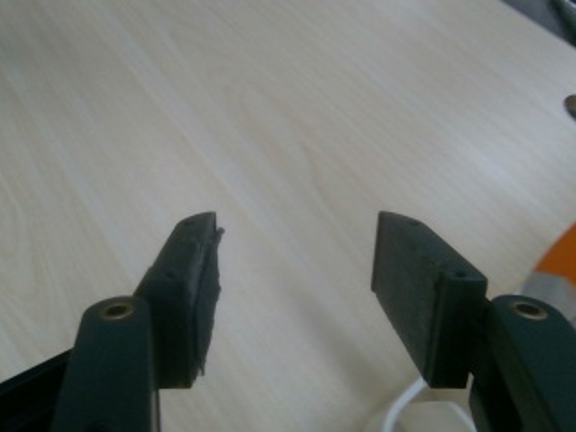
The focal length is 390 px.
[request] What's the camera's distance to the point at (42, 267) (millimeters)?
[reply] 202 mm, roughly.
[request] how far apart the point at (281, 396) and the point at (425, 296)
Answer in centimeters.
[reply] Straight line: 14 cm.
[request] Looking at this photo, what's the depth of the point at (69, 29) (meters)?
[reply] About 0.31 m.
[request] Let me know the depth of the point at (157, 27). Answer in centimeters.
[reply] 33 cm or so.
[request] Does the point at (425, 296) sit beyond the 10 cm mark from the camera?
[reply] No
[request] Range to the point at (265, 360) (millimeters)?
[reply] The point at (265, 360) sits about 198 mm away.
